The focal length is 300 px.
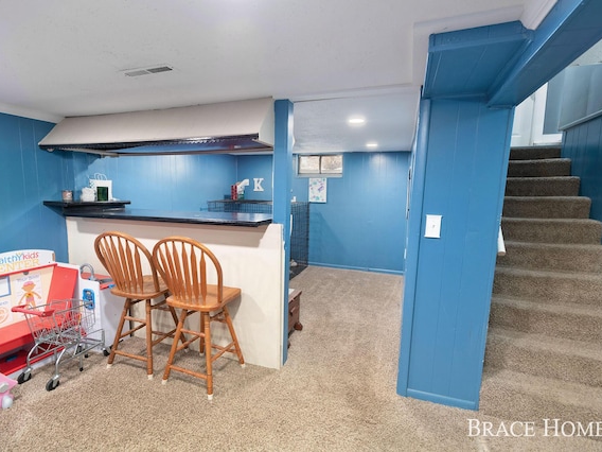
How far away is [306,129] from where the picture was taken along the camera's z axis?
3.26 m

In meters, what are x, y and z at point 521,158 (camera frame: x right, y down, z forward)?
(2.26, -0.69, 3.18)

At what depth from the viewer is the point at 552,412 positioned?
1767 mm

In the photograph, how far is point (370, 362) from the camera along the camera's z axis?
243 centimetres

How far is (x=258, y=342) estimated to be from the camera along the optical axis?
7.67ft

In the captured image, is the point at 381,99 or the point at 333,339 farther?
the point at 333,339

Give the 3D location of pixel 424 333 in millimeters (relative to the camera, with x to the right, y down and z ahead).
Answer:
(790, 690, 1971)

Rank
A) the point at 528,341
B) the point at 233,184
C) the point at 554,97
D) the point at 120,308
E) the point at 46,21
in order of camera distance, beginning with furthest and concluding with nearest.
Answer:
1. the point at 233,184
2. the point at 554,97
3. the point at 120,308
4. the point at 528,341
5. the point at 46,21

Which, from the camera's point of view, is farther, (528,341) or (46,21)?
(528,341)

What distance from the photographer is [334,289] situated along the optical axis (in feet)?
14.0

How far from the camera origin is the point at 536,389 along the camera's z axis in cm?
184

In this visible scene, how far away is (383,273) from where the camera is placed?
5.06 metres

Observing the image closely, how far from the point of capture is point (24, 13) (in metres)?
1.11

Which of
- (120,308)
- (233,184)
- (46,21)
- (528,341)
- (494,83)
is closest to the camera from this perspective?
(46,21)

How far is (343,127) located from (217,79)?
5.45 feet

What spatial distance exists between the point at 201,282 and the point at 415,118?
2.22 m

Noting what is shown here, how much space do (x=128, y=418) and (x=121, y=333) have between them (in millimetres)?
831

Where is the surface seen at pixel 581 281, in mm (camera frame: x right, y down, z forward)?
(1891, 376, 2106)

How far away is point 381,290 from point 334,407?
2.54 m

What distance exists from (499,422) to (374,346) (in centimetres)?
103

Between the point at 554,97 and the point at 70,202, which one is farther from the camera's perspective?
the point at 554,97

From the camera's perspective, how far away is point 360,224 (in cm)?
513

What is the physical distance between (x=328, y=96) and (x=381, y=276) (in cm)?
348
